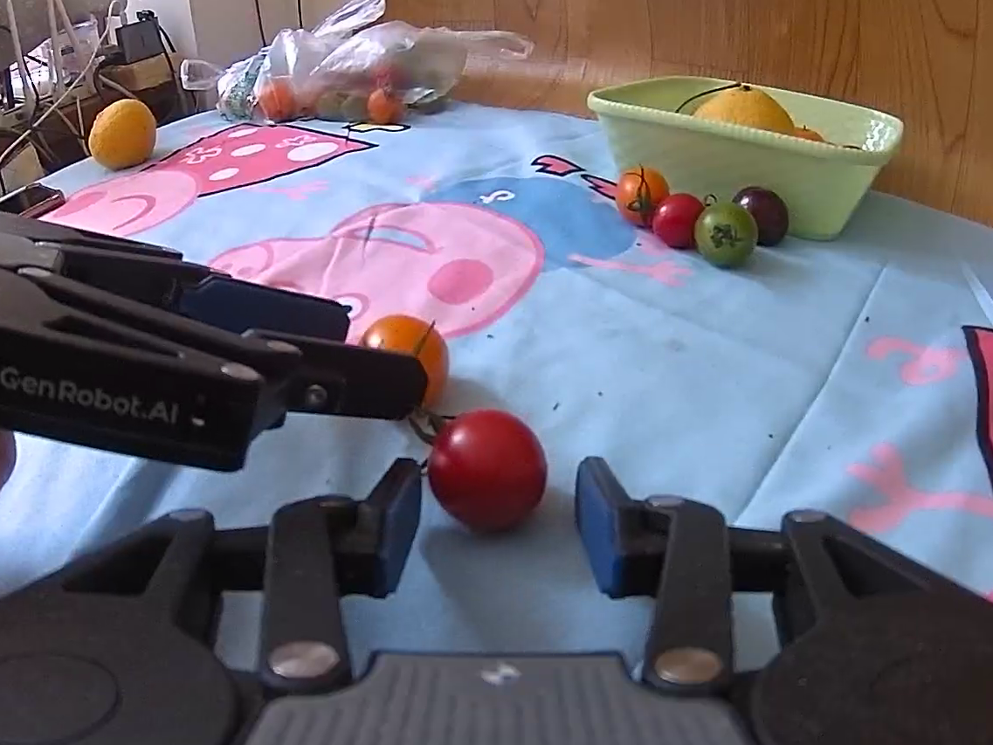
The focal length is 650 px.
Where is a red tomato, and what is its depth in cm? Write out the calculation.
Position in the image: (489, 470)
Opposite edges: (438, 432), (536, 505)
Size in the image = sqrt((536 - 438)**2 + (505 - 432)**2) = 122 px
Actual size ~ 2.6 cm
Distance = focal length * actual size / size in the image = 650 * 2.6 / 122 = 13.9 cm
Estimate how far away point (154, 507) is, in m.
0.166
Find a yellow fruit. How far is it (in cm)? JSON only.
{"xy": [125, 127], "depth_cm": 46.7}
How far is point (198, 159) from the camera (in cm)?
46.9
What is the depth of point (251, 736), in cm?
4.5
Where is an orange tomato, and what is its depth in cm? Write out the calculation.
Position in the image: (644, 190)
Opposite edges: (624, 218), (654, 169)
Size in the image = sqrt((654 - 624)**2 + (218 - 169)**2) = 57 px
Actual size ~ 2.8 cm
Distance = focal length * actual size / size in the image = 650 * 2.8 / 57 = 31.9 cm
